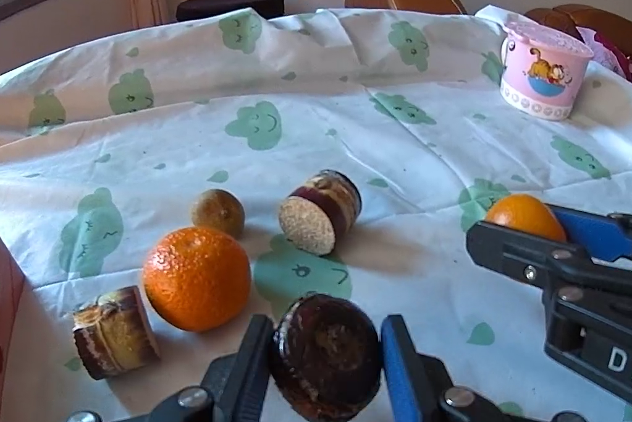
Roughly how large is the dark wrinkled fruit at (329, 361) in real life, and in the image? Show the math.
Actual size ≈ 3.6 cm
Edge pixels: (283, 315), (369, 401)
Size in the image = √((369 - 283)² + (401 - 315)²) = 122 px
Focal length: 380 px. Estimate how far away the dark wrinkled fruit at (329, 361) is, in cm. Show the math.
Depth = focal length · actual size / size in the image = 380 · 3.6 / 122 = 11.2 cm
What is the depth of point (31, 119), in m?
0.272
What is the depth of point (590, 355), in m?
0.070
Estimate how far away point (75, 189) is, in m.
0.221
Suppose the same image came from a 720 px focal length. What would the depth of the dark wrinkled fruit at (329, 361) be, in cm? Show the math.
Depth = focal length · actual size / size in the image = 720 · 3.6 / 122 = 21.2 cm
